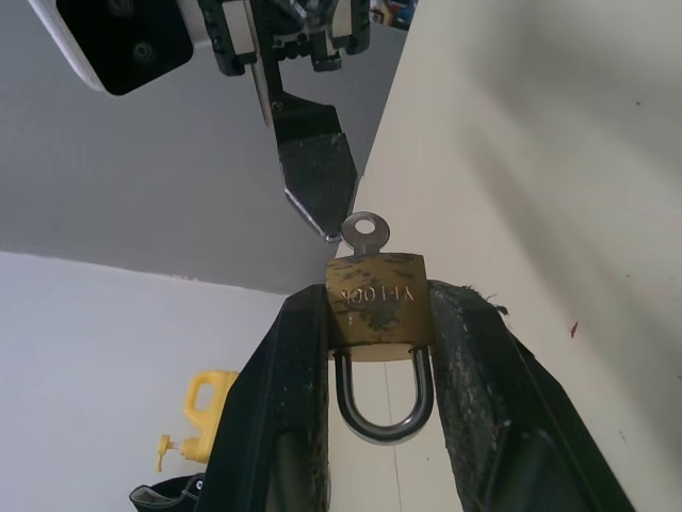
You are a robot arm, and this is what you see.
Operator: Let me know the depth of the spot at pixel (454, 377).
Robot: 7.6 cm from the camera.
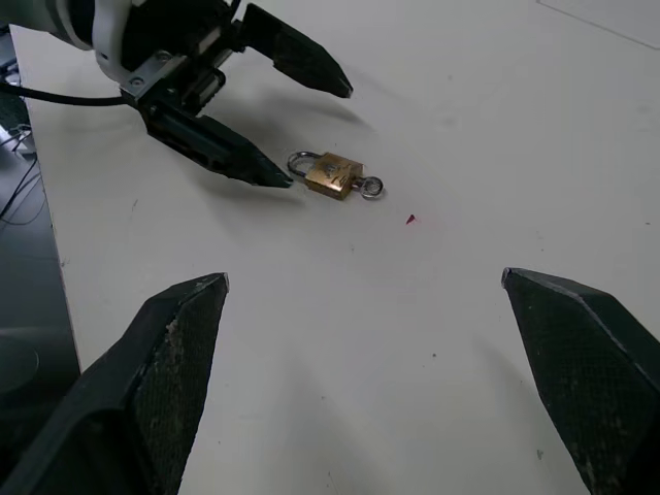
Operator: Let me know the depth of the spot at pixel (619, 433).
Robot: 6.2 cm from the camera.
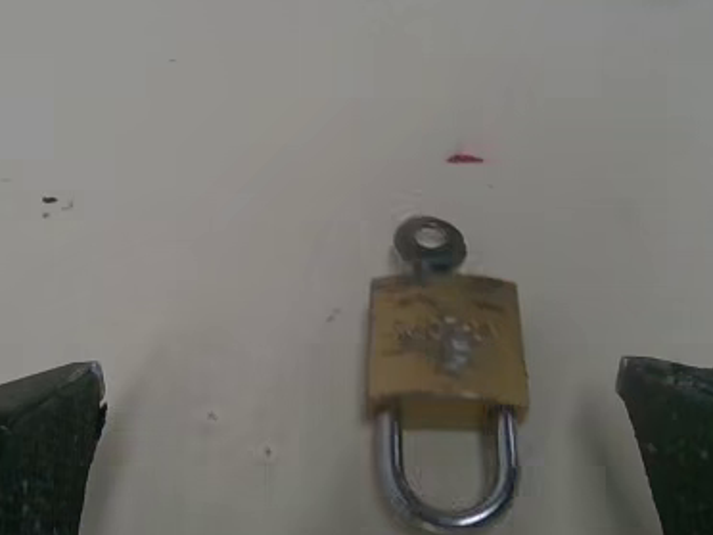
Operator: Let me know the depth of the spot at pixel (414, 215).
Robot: 14.0 cm from the camera.
